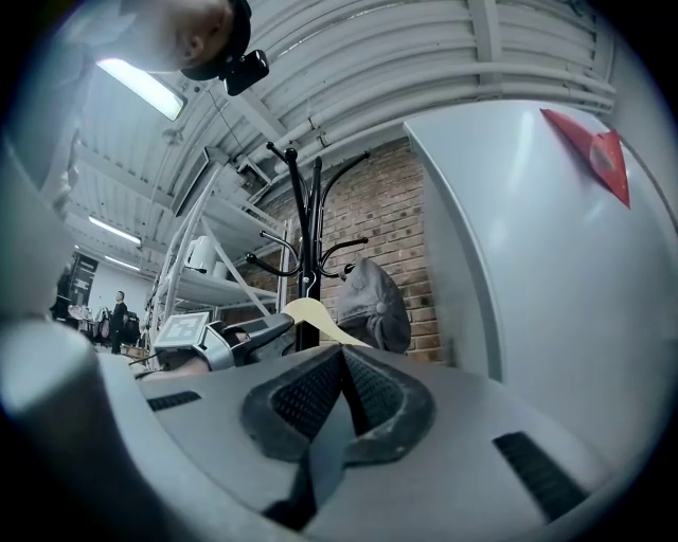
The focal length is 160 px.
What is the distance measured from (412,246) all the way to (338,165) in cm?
97.4

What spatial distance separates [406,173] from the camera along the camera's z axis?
2.880 feet

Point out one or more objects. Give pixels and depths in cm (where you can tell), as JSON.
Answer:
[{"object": "person", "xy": [119, 311]}, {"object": "rack", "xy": [306, 253], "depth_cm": 34.6}]

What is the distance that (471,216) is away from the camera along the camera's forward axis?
0.389 feet

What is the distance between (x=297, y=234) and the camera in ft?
3.851

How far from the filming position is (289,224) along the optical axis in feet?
3.678

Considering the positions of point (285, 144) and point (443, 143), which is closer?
point (443, 143)

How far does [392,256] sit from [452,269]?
577 millimetres

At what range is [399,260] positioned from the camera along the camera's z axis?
0.752m

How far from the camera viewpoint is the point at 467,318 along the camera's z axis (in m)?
0.162

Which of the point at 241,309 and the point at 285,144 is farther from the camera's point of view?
the point at 241,309

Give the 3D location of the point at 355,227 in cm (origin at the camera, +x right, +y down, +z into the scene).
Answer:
(9.0, -25.1, 93.7)

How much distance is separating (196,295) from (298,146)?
59.17 inches

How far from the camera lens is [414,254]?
72.4cm

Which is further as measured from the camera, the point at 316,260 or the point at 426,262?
the point at 426,262

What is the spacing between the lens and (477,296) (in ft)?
0.407

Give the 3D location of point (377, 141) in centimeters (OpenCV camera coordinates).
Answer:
(29.5, -101.4, 105.8)

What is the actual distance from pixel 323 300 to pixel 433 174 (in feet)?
2.684
